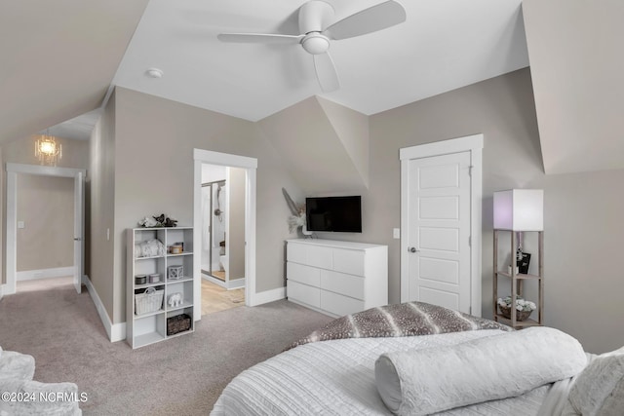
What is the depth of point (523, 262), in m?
2.643
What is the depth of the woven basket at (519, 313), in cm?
252.0
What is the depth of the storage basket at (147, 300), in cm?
302.5
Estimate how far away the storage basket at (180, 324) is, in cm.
316.2
